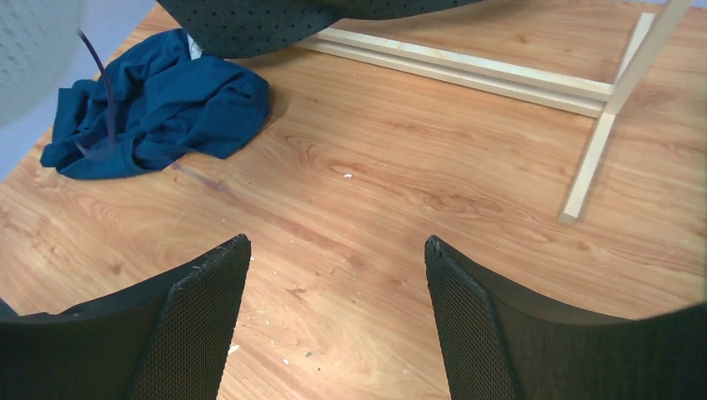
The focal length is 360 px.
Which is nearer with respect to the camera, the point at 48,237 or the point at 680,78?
the point at 680,78

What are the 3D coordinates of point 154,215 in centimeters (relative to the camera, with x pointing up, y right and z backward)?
(-2.5, -27.2, -49.6)

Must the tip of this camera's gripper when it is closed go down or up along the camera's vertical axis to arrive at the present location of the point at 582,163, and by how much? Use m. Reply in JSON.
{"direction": "up", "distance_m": 0.054}

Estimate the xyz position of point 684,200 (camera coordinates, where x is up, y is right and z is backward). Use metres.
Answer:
(-0.002, 0.317, -0.337)

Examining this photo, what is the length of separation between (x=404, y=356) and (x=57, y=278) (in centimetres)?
48.4

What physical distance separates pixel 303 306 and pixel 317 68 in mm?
343

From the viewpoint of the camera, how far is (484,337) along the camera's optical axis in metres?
0.083

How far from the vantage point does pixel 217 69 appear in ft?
1.629

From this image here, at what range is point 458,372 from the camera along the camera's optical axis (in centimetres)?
10.4

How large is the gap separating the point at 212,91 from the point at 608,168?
1.602ft

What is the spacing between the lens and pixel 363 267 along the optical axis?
1.278 feet

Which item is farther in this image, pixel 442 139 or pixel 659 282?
pixel 442 139

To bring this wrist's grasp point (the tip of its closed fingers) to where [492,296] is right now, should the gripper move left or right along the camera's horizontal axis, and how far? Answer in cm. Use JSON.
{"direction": "right", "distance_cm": 3.9}

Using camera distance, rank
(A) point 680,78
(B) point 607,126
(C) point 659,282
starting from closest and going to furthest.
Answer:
1. (C) point 659,282
2. (B) point 607,126
3. (A) point 680,78

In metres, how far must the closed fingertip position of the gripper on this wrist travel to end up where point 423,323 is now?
0.240

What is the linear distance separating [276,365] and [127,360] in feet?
1.097

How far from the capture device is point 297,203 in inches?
17.54

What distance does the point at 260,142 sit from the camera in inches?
19.75

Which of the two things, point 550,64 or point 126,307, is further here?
point 550,64

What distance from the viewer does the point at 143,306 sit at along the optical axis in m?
0.075

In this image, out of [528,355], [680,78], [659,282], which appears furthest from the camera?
[680,78]

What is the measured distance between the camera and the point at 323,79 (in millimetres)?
523

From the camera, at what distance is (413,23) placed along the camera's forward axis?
52.4cm

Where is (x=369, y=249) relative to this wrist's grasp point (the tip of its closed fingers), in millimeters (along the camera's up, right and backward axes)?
(-38, 27, -247)

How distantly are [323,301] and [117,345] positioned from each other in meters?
0.331

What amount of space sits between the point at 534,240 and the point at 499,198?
0.055 metres

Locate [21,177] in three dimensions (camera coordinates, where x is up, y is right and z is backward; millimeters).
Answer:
(35, -563, -607)
